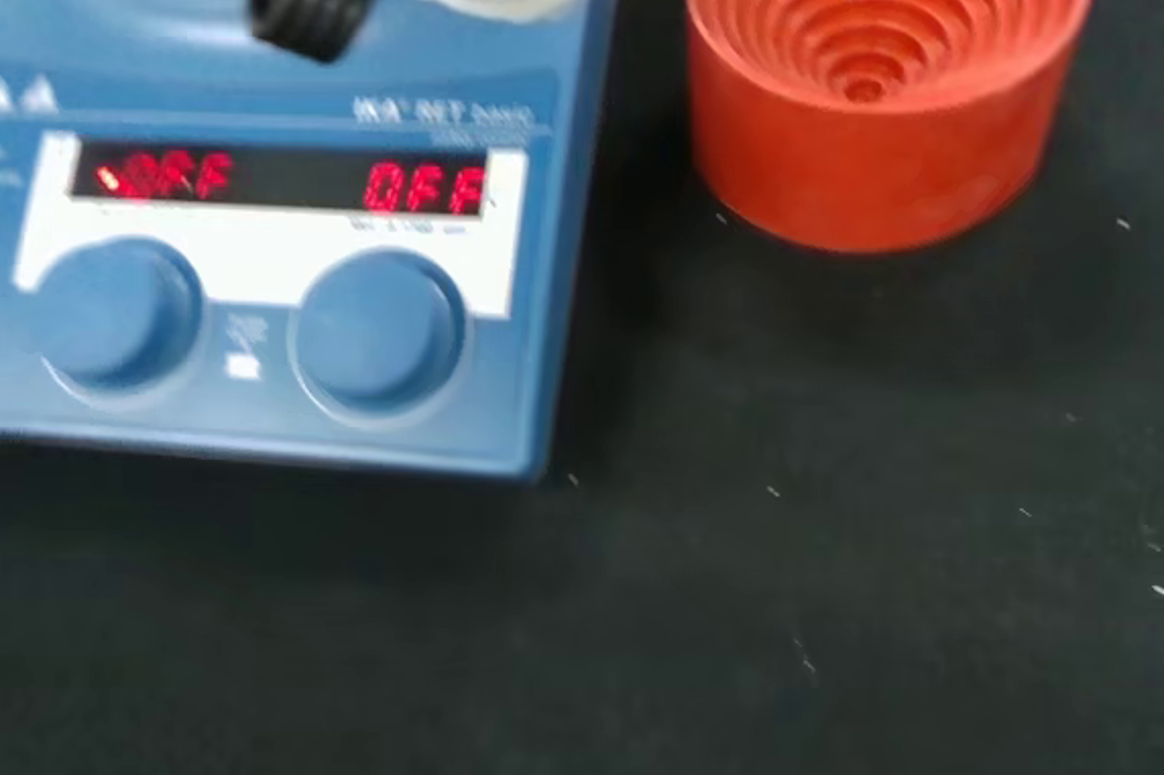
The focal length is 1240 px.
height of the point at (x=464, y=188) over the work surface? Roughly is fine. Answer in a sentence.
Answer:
Relative to the work surface, the height of the point at (x=464, y=188) is 2 inches.
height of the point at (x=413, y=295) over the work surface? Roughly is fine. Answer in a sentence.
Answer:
Relative to the work surface, the height of the point at (x=413, y=295) is 2 inches.
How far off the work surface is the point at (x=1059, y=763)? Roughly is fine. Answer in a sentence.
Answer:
Relative to the work surface, the height of the point at (x=1059, y=763) is 0 inches.
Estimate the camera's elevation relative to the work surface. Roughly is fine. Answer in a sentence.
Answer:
The lens's height over the work surface is 10 inches.
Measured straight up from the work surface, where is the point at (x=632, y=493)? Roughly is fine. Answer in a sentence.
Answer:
Relative to the work surface, the height of the point at (x=632, y=493) is 0 inches.
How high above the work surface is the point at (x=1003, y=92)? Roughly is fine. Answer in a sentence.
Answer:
The point at (x=1003, y=92) is 2 inches above the work surface.
